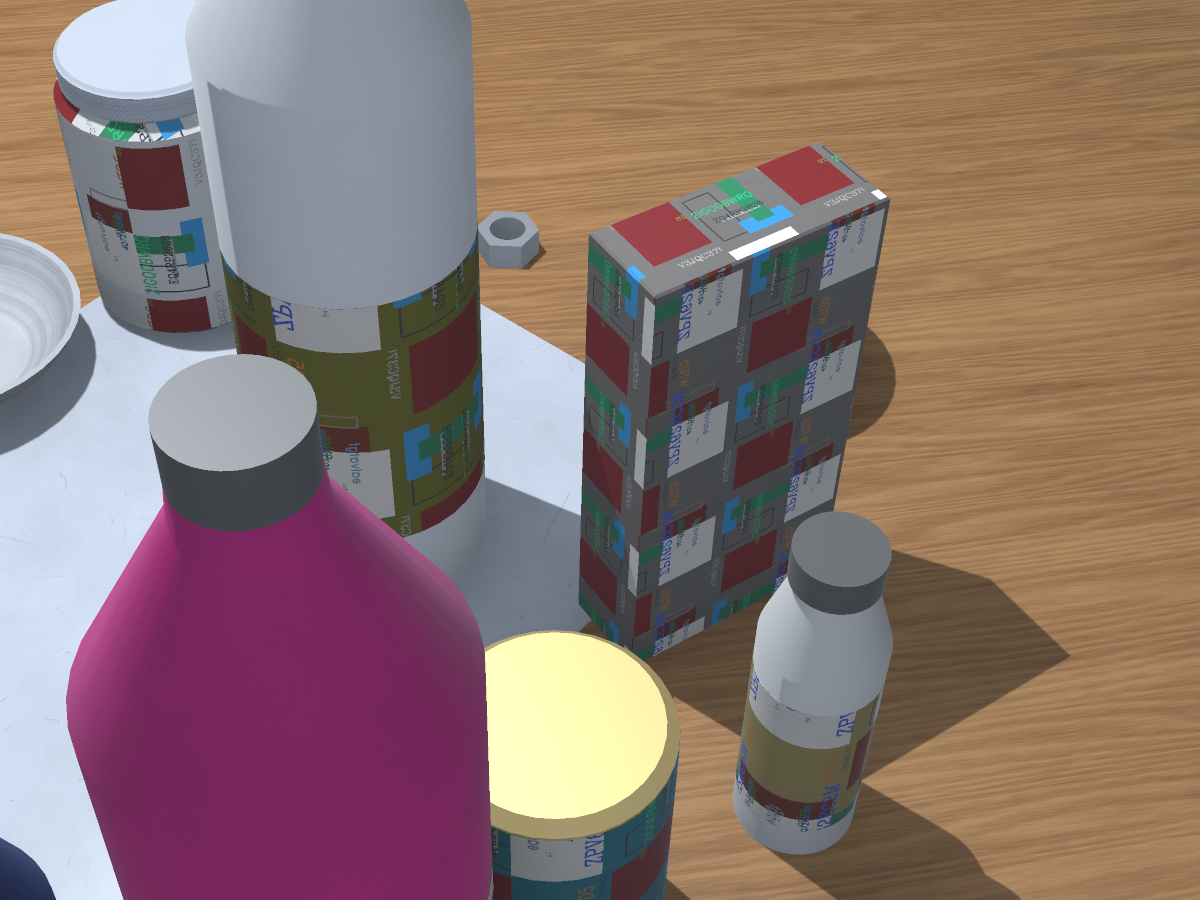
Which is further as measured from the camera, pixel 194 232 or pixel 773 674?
pixel 194 232

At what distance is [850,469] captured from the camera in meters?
0.741

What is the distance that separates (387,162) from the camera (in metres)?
0.533

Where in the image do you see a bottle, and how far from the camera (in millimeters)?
(815,686), 543 millimeters

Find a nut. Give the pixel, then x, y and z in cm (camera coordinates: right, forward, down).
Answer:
[508, 239], at (-4.4, 84.1, -10.1)

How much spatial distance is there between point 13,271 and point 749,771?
413mm

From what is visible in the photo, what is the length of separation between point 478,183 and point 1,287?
0.231 metres

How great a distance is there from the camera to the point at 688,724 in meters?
0.649

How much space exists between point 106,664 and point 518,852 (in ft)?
0.600

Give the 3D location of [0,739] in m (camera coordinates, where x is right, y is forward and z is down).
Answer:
(-0.216, 0.635, 0.105)

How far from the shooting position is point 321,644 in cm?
33.4

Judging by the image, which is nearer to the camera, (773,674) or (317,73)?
(317,73)

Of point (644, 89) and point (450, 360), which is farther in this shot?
point (644, 89)

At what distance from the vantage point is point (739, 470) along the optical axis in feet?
2.034

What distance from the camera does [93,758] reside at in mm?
353

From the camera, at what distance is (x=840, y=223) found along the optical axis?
0.562 metres

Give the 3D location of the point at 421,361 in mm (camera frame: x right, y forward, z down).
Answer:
(-61, 598, -30)

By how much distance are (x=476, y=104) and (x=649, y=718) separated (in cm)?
48.3

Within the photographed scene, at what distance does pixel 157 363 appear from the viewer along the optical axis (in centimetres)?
77.4
